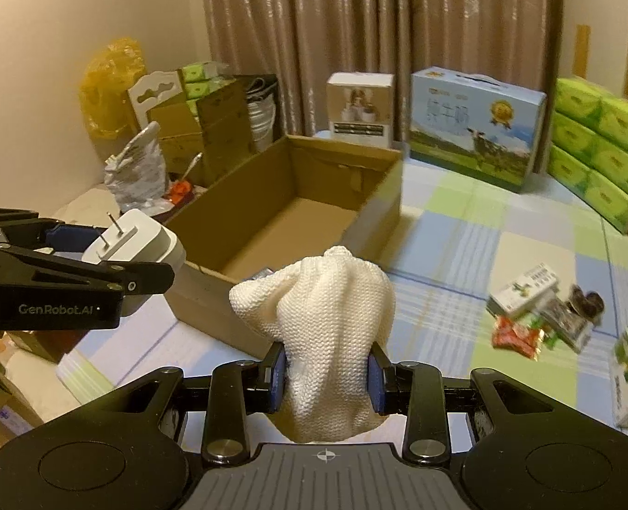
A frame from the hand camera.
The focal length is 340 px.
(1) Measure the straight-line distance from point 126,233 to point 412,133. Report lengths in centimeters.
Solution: 67.6 cm
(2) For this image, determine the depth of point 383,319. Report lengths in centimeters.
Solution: 13.4 cm
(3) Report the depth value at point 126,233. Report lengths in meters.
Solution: 0.198 m
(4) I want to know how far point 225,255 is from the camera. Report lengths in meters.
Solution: 0.524 m
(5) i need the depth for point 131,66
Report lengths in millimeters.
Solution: 1279 mm
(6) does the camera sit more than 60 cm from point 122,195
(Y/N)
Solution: Y
